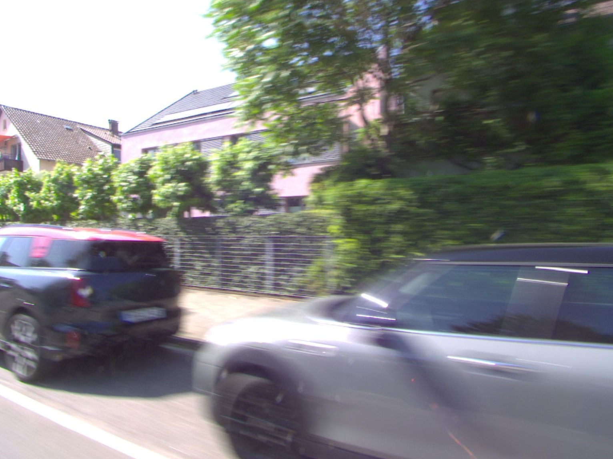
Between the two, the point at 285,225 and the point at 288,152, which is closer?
the point at 285,225

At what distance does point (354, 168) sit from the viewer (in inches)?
345

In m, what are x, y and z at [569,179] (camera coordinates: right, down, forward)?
(3.74, -0.68, 5.86)

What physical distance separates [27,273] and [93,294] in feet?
2.90

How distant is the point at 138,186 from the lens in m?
11.1

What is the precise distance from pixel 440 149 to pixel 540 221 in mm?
4983

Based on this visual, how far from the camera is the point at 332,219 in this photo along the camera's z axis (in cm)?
787

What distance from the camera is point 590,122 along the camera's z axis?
9.10m

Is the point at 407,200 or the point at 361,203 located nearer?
the point at 407,200

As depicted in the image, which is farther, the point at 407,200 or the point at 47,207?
the point at 47,207

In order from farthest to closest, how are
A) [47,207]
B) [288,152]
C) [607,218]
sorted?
[47,207] → [288,152] → [607,218]

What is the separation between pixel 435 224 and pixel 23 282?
19.3ft

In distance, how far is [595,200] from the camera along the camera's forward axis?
18.6ft

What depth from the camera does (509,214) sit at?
6172 millimetres

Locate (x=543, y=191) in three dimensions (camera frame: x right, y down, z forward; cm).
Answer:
(345, -53, 597)

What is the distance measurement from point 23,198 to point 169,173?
881 centimetres

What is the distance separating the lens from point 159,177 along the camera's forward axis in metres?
10.2

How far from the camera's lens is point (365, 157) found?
9.90 meters

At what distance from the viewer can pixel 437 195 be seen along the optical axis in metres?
6.72

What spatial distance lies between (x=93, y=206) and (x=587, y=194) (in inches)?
495

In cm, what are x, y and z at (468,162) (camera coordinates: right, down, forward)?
(411, -164, 1029)

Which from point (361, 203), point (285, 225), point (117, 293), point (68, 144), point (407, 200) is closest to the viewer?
point (117, 293)

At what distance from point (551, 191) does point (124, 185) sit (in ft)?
33.6
